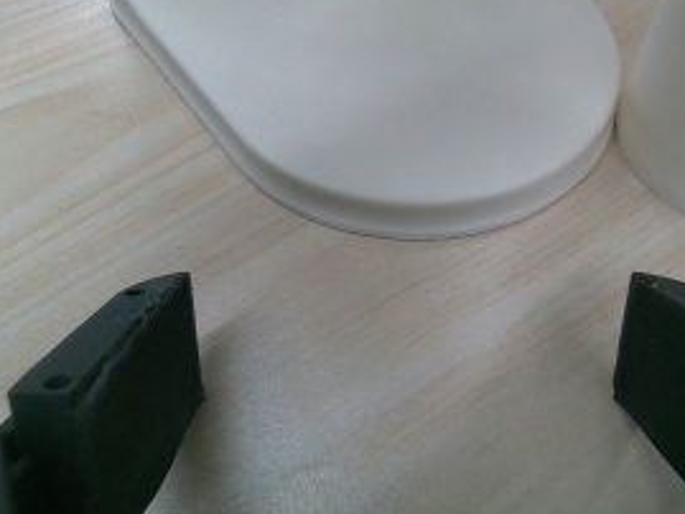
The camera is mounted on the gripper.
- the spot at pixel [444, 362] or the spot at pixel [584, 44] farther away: spot at pixel [584, 44]
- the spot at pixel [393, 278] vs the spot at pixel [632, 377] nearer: spot at pixel [632, 377]
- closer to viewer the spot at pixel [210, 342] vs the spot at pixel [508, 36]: spot at pixel [210, 342]
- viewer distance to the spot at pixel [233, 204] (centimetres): 13.0
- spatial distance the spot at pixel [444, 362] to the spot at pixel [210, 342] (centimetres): 4.8
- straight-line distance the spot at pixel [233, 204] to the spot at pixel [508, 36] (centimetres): 8.3
